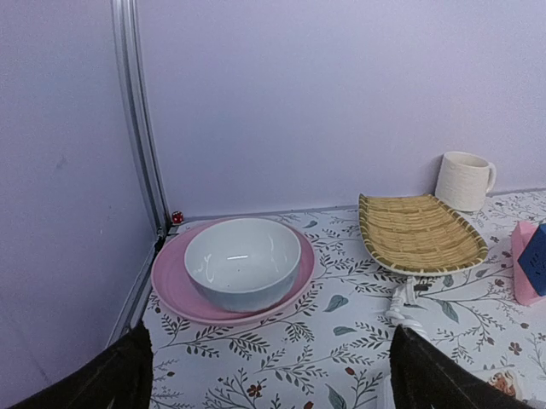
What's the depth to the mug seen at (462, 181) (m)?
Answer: 0.422 m
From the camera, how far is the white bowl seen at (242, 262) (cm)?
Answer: 32.3 cm
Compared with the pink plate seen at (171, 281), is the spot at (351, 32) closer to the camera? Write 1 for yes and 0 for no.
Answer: 0
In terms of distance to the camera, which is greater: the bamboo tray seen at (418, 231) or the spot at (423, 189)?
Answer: The spot at (423, 189)
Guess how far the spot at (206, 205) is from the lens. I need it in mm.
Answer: 515 mm
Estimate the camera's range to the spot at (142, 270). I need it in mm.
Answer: 424 mm
